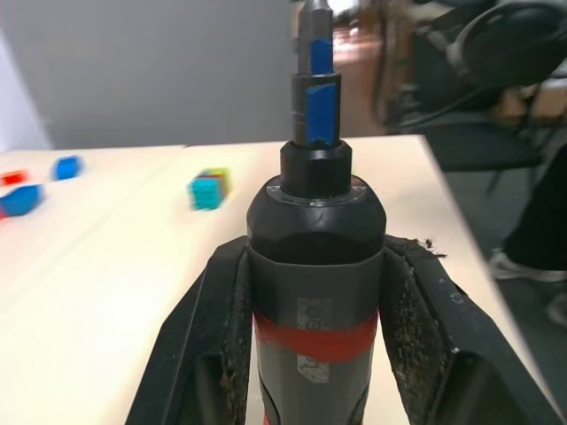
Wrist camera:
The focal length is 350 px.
Using depth, how far is the spot at (483, 275) from the electric screwdriver at (314, 257)? Spell it out.
Twenty-six centimetres
Say whether the spot at (286, 210) sits closer to the lens than the spot at (23, 221) does.
Yes
So which is further, the spot at (223, 300) or the spot at (483, 275)?
The spot at (483, 275)
Which is further into the scene, the spot at (496, 25) or the spot at (321, 394)?
The spot at (496, 25)
Distance, the spot at (286, 210) to the spot at (223, 300)? Spell it out.
Two centimetres
Estimate the distance that separates the spot at (23, 221) and the spot at (321, 394). Spell it out.
Forty-nine centimetres
